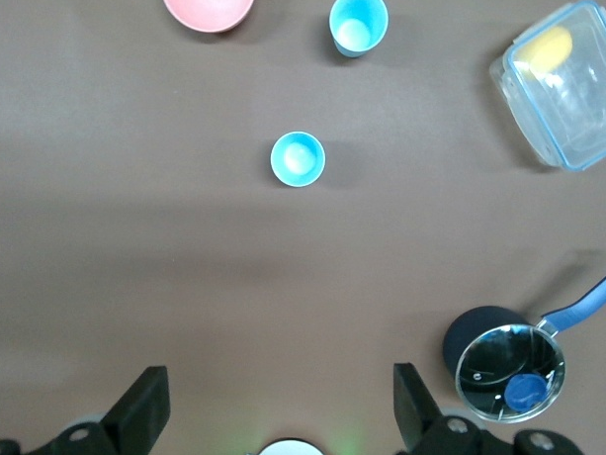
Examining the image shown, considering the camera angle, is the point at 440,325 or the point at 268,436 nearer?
the point at 440,325

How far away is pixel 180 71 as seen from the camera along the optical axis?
60.2cm

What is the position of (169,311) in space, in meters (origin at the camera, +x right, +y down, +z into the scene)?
(-0.236, 0.148, 0.678)

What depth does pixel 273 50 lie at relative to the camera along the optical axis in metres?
0.591

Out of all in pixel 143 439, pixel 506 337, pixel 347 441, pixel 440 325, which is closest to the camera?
pixel 143 439

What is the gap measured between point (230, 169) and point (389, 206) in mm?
267

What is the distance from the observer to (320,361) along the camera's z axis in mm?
686

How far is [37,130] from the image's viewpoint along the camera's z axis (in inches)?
24.64

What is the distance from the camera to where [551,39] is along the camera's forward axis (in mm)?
531

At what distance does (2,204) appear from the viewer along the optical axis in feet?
2.139

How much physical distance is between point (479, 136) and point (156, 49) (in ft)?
1.728

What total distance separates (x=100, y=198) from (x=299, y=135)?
13.86 inches

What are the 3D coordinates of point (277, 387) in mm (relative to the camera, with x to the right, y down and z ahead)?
(-47, 293, 699)

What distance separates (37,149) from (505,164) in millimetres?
767

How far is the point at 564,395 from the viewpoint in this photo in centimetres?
67.7

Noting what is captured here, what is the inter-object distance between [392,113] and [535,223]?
11.80 inches

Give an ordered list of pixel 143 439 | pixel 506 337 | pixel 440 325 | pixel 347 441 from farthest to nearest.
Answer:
1. pixel 347 441
2. pixel 440 325
3. pixel 506 337
4. pixel 143 439

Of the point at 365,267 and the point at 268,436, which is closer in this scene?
the point at 365,267

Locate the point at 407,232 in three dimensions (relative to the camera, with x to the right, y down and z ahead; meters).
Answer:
(0.175, 0.009, 0.637)

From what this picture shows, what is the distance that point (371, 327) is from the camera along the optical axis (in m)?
0.671

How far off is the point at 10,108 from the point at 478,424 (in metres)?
0.981

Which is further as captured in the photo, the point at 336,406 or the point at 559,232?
the point at 336,406

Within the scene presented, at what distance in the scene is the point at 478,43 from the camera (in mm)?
577
